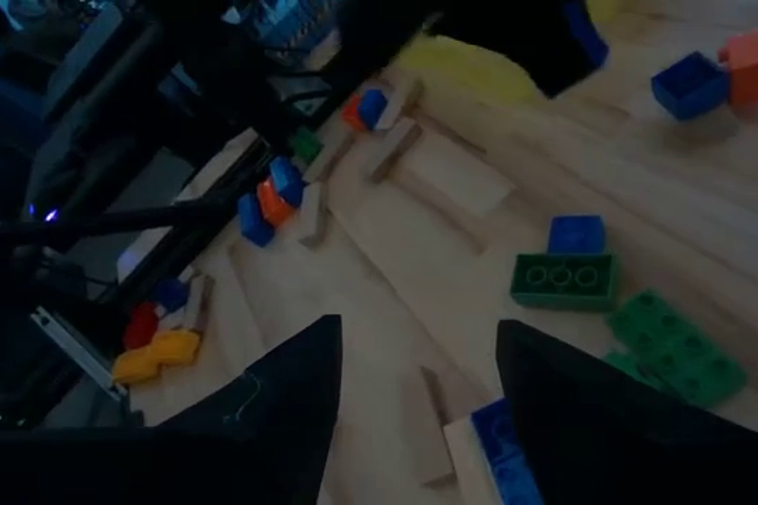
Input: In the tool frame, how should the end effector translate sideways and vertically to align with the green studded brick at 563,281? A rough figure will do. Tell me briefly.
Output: You'd move 109 mm to the right and 67 mm down.
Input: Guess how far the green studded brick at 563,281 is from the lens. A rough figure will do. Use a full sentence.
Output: The camera is 303 mm from the green studded brick at 563,281.
